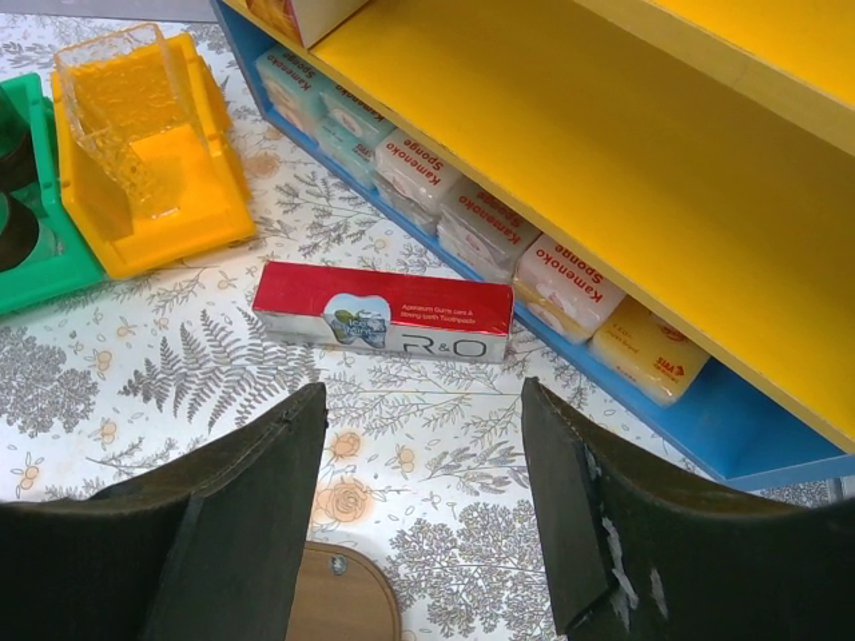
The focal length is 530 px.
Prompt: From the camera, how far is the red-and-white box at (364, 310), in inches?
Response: 14.6 inches

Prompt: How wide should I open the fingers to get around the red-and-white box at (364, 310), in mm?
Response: 59 millimeters

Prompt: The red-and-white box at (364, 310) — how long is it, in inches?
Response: 7.2 inches

